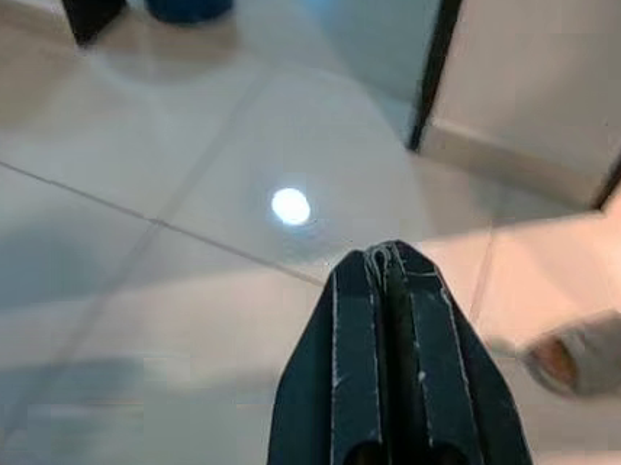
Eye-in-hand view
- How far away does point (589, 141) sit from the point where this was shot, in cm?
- Maybe 97.5cm.
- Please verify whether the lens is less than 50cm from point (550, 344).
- Nope
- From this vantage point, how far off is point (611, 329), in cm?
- I'd say 89.8cm.
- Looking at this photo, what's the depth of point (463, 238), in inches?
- I'd say 40.6in.
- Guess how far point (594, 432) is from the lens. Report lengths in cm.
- It's about 86.9cm away.
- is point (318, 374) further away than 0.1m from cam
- Nope
